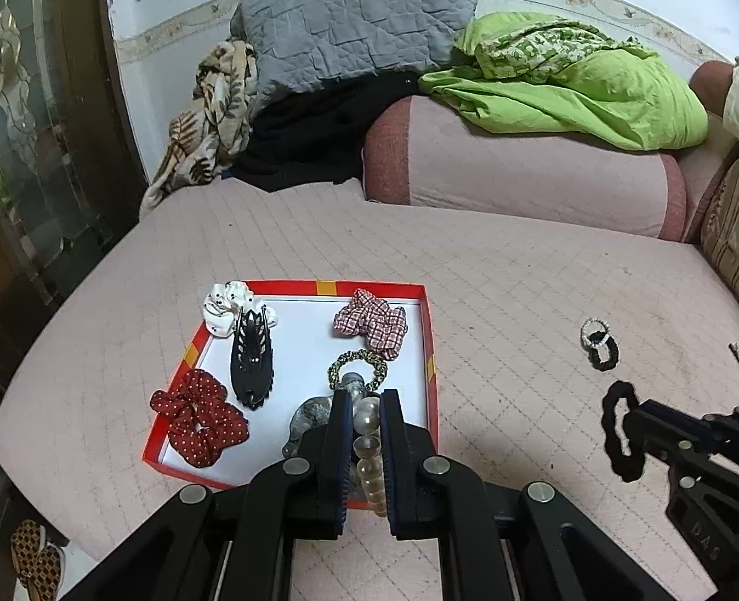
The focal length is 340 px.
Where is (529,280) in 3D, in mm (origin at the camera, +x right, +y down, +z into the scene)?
(237, -31, 460)

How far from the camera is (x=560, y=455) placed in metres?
0.261

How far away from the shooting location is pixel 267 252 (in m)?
0.533

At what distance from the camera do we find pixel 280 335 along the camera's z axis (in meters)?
0.384

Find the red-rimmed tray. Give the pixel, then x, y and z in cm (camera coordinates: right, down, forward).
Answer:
[428, 330], at (6.4, 3.2, 36.4)

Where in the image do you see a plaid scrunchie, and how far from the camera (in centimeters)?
(372, 322), 35.2 centimeters

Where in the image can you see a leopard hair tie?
(358, 366)

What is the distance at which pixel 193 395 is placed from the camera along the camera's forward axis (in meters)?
0.285

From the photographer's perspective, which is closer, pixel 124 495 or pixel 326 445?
pixel 326 445

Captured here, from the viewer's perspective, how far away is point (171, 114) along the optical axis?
90.3 centimetres

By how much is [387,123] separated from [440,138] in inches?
4.63

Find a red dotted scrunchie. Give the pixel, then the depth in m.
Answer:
(199, 423), 0.276 m

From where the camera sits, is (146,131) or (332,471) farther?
(146,131)

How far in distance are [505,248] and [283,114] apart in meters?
0.573

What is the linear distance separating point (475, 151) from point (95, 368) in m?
0.752

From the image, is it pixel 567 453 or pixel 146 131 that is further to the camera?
pixel 146 131

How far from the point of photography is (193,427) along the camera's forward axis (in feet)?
0.880

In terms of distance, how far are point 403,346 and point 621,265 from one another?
17.85 inches

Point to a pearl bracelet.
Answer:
(368, 459)

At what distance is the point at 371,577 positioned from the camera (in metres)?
0.193

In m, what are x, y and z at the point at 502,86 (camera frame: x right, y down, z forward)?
(0.271, -0.438, 0.548)

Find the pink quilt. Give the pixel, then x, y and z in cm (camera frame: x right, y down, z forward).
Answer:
[506, 286], at (19.5, -2.1, 45.2)

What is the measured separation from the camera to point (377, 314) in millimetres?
367
